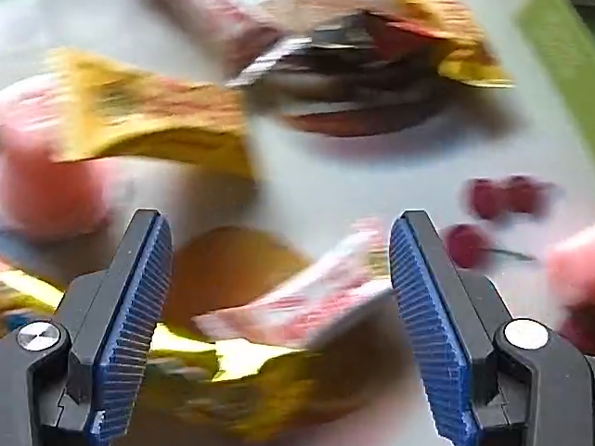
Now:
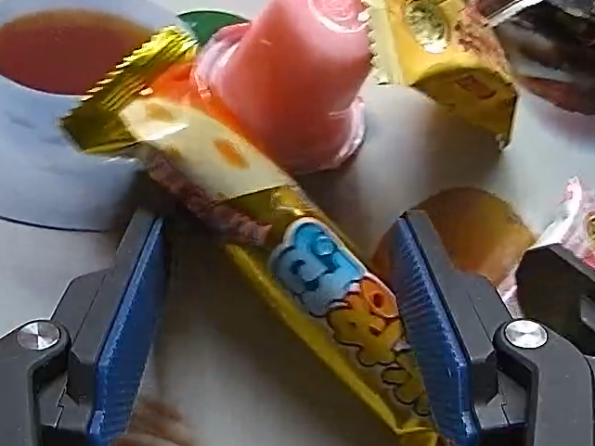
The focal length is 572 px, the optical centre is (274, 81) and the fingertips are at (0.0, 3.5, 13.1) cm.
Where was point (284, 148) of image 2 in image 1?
[39, 224]
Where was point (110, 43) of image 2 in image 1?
out of view
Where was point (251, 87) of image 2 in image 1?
[7, 180]
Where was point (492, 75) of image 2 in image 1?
[197, 130]
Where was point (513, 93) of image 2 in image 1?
[240, 139]
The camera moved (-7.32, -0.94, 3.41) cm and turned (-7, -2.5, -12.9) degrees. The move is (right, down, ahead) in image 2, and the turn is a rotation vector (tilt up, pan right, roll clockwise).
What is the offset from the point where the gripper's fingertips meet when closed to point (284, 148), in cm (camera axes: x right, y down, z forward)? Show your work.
Match in image 1: (39, 224)
Lens distortion: too large to triangulate
Depth by eye ~ 14.2 cm
Right of the camera = (x - centre x) * depth / focal length = (284 - 274) * 14.2 / 572 = 0.2 cm
Down from the camera = (y - centre y) * depth / focal length = (148 - 81) * 14.2 / 572 = 1.7 cm
From the fingertips = (right, down, depth) - fingertips = (0.2, 1.7, 14.2) - (0.0, 3.5, 13.1) = (0.2, -1.8, 1.1) cm
Between the fingers? no
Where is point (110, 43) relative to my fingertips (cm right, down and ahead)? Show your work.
Match in image 1: out of view, so can't triangulate
Depth by eye ~ 14.8 cm
Right of the camera ~ -4.4 cm
Down from the camera ~ -1.0 cm
From the fingertips = (right, down, depth) - fingertips = (-4.4, -1.0, 14.8) - (0.0, 3.5, 13.1) = (-4.4, -4.5, 1.7) cm
Between the fingers? no
